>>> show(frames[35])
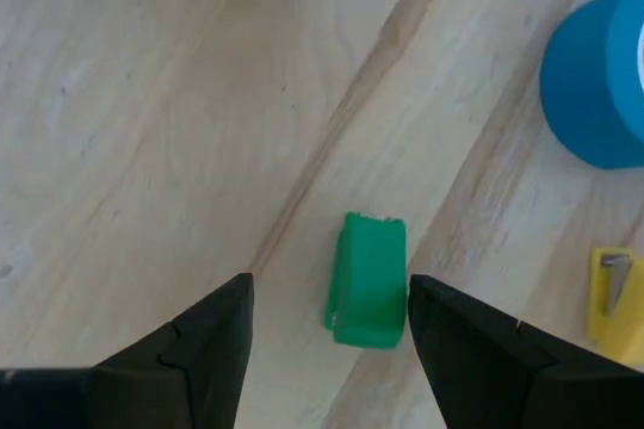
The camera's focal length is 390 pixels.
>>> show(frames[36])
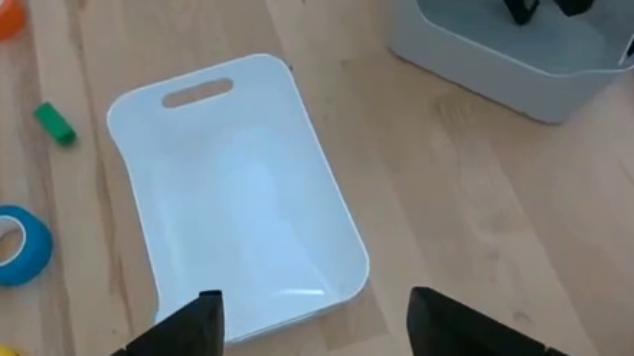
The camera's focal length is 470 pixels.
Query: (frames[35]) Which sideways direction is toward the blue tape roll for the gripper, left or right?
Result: Right.
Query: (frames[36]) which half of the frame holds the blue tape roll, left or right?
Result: Left.
